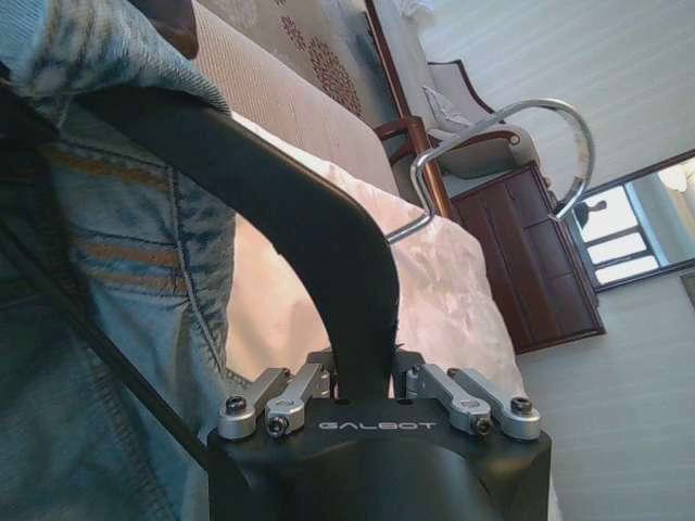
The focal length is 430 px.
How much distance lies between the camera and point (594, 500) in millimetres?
2797

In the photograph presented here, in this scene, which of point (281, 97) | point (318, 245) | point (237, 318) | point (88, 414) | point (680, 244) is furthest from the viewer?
point (680, 244)

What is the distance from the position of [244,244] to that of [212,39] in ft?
1.98

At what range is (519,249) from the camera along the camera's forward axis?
2.71 m

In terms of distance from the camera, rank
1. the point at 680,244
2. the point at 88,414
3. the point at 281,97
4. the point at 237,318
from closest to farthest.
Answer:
the point at 88,414, the point at 237,318, the point at 281,97, the point at 680,244

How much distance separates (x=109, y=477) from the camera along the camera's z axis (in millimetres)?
257

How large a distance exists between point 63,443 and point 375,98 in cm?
324.8

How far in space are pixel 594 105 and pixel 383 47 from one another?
1526 millimetres

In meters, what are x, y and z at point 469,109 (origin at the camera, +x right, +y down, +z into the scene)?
(0.969, -1.175, 3.234)

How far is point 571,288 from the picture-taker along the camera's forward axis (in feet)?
8.35

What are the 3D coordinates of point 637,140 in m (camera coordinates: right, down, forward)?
(1.957, -0.809, 2.787)

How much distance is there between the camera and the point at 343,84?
2.72 metres

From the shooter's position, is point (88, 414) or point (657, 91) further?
point (657, 91)

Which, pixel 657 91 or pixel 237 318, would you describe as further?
pixel 657 91

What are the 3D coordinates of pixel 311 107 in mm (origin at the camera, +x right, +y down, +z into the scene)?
(-85, -417, 1142)

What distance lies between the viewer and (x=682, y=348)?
2.62 m

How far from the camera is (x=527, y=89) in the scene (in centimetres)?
316.2

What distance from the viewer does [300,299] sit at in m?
0.48

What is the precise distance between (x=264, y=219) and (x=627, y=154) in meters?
3.33

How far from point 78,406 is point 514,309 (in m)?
2.75

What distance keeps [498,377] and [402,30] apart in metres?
2.78

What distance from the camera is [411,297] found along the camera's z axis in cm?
80.5

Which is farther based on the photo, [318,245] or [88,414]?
[88,414]
